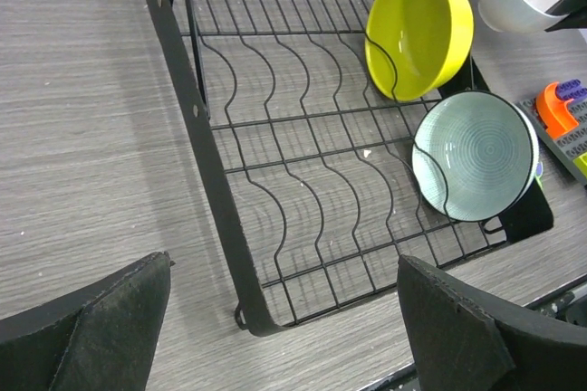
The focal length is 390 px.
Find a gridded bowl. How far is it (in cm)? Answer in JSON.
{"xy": [476, 145], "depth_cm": 35.0}
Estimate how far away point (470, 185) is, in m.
0.359
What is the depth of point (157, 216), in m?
0.288
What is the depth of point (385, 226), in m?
0.360
